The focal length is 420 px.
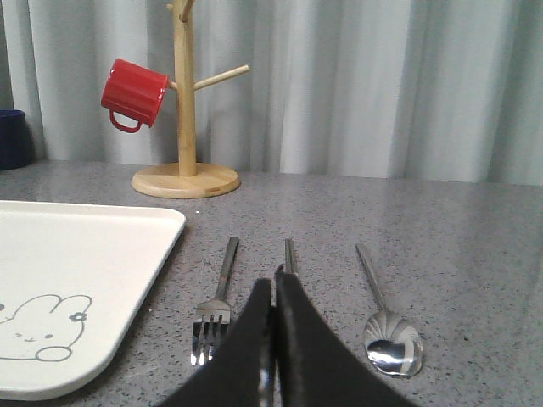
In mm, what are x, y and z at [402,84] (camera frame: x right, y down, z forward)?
(198, -162, 623)

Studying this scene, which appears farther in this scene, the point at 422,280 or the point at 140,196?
the point at 140,196

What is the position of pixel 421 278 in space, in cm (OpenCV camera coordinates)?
(13.2, 7.3, 36.4)

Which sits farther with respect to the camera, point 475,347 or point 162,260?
point 162,260

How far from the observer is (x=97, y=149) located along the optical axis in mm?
701

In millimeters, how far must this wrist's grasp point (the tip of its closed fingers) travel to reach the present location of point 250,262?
265

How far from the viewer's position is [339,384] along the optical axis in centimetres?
6.6

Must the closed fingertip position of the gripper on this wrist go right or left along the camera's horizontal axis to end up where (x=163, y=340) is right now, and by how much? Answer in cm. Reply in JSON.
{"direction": "left", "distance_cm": 7.1}

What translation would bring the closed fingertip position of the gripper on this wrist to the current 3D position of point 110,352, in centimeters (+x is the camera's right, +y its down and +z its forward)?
(-9.3, 5.9, 12.4)

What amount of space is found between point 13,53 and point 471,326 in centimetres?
71.0

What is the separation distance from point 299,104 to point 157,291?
0.400 m

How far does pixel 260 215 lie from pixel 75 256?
202mm

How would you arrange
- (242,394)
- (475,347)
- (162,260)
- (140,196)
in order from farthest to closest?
(140,196)
(162,260)
(475,347)
(242,394)

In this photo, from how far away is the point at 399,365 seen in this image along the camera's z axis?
25.7cm

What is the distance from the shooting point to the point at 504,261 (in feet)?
1.324

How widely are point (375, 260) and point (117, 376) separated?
24.5cm

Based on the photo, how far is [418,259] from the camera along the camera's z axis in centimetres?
40.0

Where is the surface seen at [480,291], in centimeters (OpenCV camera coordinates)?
(17.5, 8.1, 34.9)

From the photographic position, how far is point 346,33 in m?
0.616

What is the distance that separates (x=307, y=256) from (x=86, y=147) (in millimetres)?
473

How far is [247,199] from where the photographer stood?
541 millimetres

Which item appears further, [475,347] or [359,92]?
[359,92]

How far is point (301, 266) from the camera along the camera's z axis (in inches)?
14.74

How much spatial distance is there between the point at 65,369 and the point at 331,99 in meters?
0.522

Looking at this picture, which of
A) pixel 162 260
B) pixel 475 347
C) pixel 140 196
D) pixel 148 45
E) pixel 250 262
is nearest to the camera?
pixel 475 347

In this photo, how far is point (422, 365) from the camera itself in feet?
0.852

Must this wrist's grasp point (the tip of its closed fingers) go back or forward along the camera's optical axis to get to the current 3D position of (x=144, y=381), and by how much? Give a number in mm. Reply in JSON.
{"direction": "forward", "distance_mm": 121}
